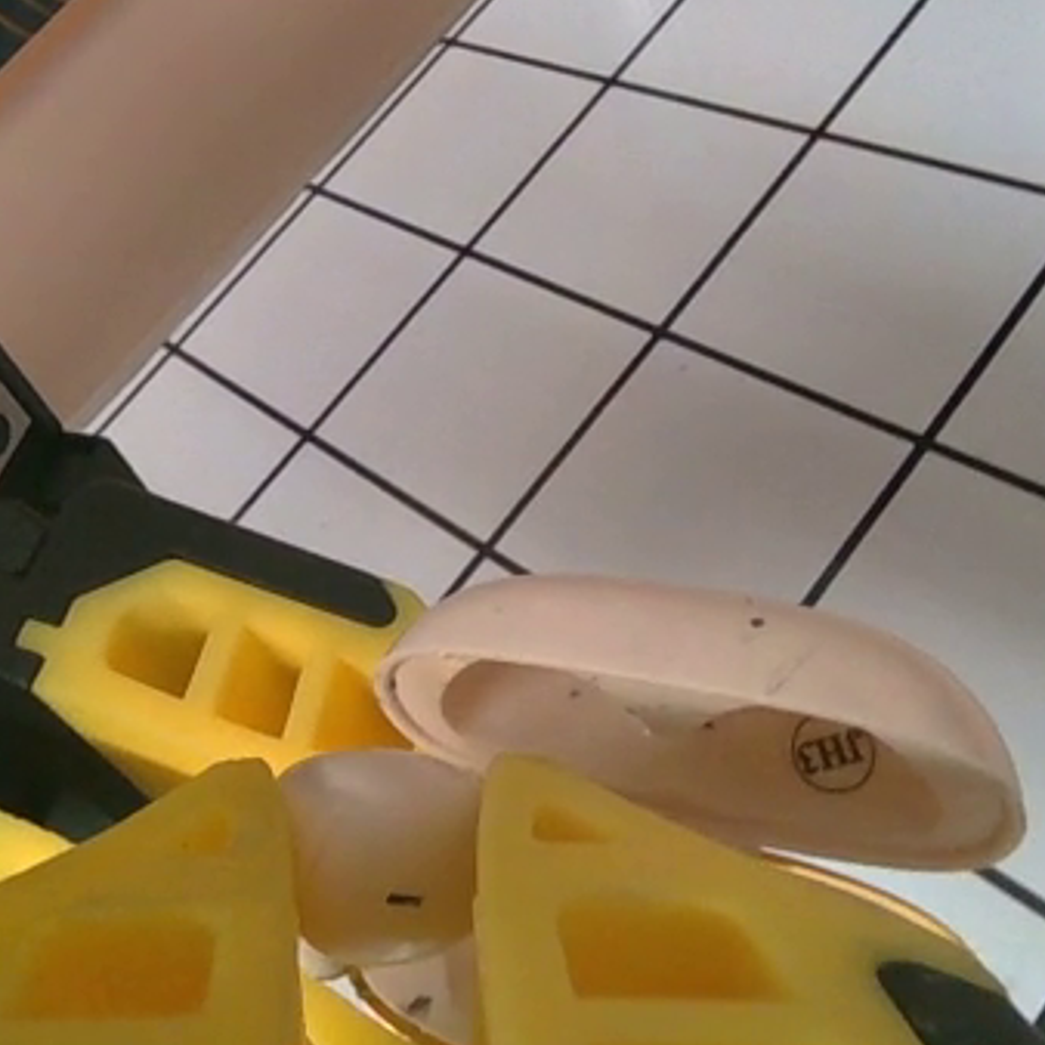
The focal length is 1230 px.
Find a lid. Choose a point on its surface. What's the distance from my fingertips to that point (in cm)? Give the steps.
Where the fingertips would meet: at (381, 843), depth ≈ 9.3 cm
Lid: at (697, 721), depth ≈ 10.6 cm
Forward = object depth − fingertip depth = 10.6 − 9.3 = 1.3 cm
Right of the fingertips ≈ 2.8 cm
Down from the fingertips ≈ -0.6 cm
Straight-line distance = √(forward² + right² + down²) = √(1.3² + 2.8² + (-0.6)²) = 3.1 cm
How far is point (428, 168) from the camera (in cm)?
54.4
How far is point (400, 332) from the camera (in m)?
0.49
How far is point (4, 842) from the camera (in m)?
0.12
